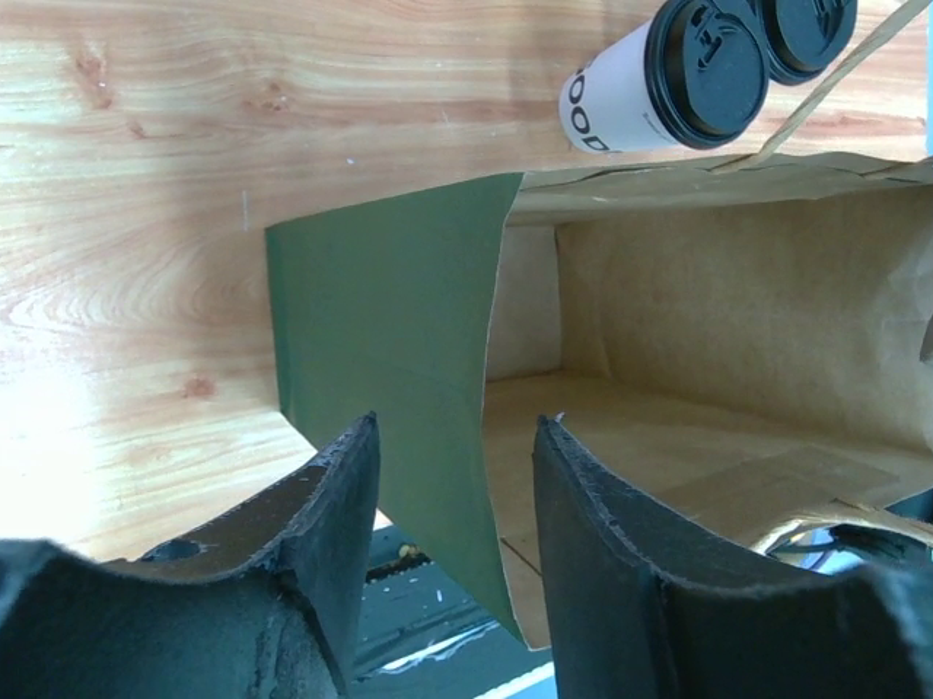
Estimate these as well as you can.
Measured at the fingertips, my distance to the paper bag @ (x=680, y=305) is 242 mm.
